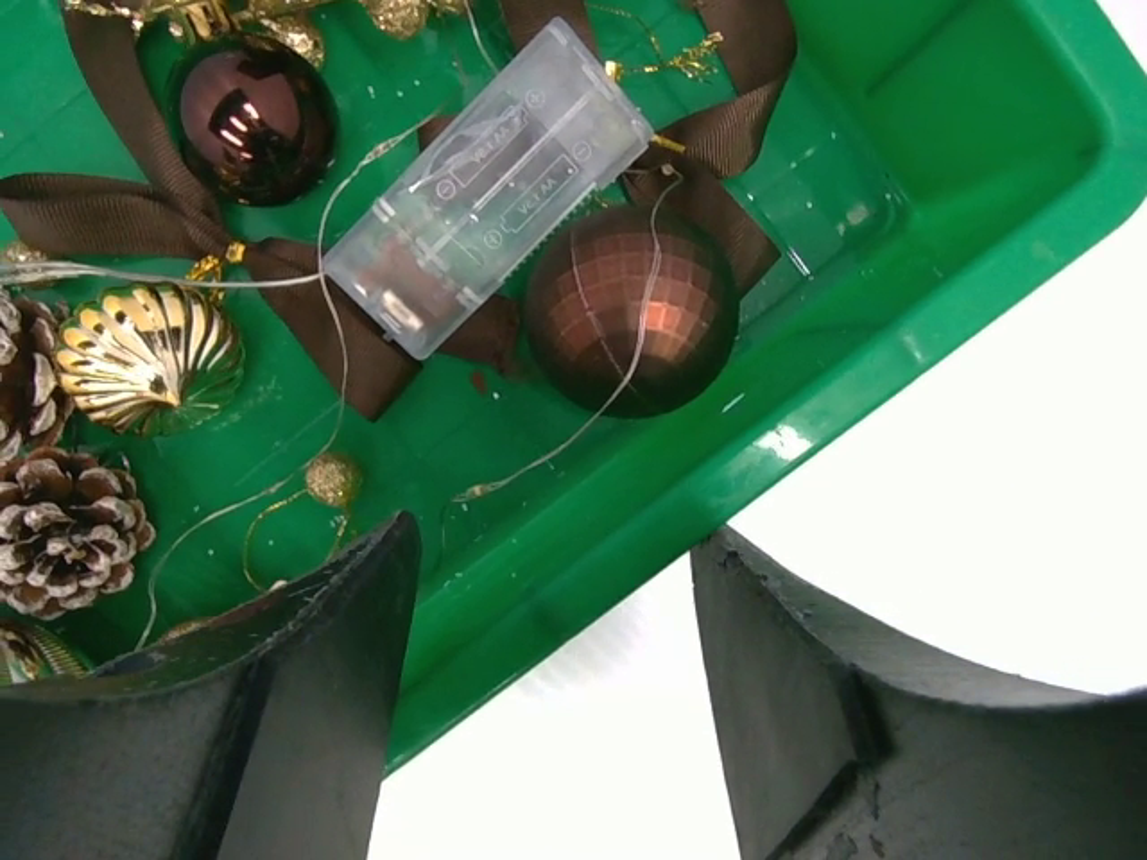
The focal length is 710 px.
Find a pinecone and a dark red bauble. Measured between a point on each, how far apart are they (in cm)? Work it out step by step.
Pinecone: at (74, 518), depth ≈ 17.2 cm
Dark red bauble: at (257, 117), depth ≈ 16.0 cm
Difference across the image ≈ 10.7 cm
Depth difference = 17.2 - 16.0 = 1.2 cm
Straight-line distance = sqrt(difference across the image^2 + depth difference^2) = sqrt(10.7^2 + 1.2^2) = 10.8 cm
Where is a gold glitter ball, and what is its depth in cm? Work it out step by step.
Position in the image: (332, 473)
Opposite edges: (309, 467), (357, 491)
Span in the image = sqrt((357 - 309)^2 + (491 - 467)^2) = 54 px
True span ≈ 1.4 cm
Depth = focal length * true span / span in the image = 710 * 1.4 / 54 = 18.4 cm
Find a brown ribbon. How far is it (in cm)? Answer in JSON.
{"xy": [68, 215], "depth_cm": 17.5}
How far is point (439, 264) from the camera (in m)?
0.167
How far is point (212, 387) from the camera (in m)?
0.179
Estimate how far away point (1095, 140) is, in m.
0.136
